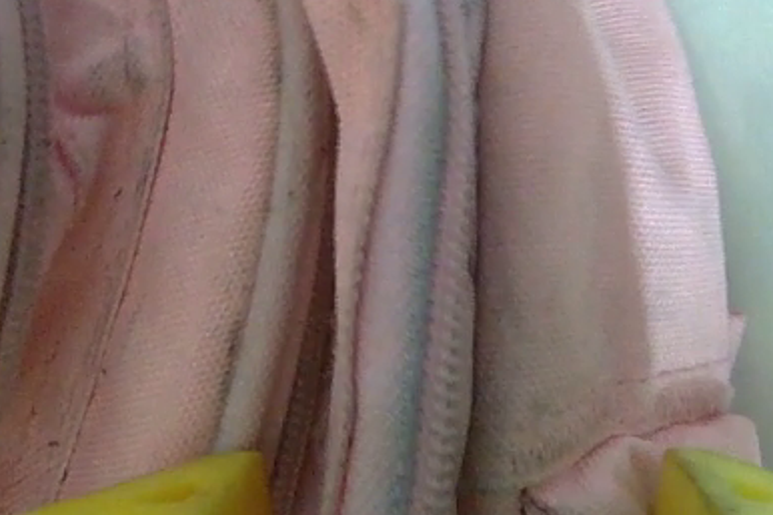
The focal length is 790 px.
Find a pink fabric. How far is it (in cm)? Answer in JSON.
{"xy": [371, 221], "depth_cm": 8.3}
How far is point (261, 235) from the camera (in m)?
0.091
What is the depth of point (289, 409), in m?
0.093
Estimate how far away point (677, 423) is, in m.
0.088
